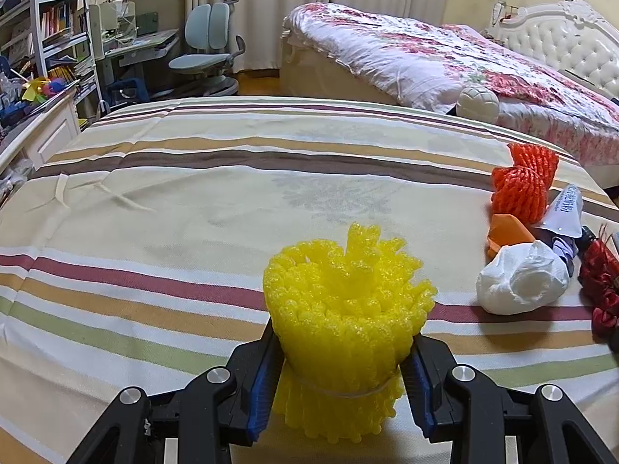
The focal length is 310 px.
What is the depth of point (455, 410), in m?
0.065
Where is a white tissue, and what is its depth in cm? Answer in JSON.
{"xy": [525, 278], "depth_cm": 13.5}
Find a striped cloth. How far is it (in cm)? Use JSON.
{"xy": [120, 268], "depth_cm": 15.6}
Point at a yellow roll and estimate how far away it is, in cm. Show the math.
Location: (348, 314)
Edge pixels: (279, 338), (421, 327)
Size in pixels = √((421 - 279)² + (338 - 327)²) = 142 px
Actual size ≈ 4.3 cm
Depth = focal length × actual size / size in pixels = 310 × 4.3 / 142 = 9.4 cm
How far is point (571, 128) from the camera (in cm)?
71.7
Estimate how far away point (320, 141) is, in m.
0.287
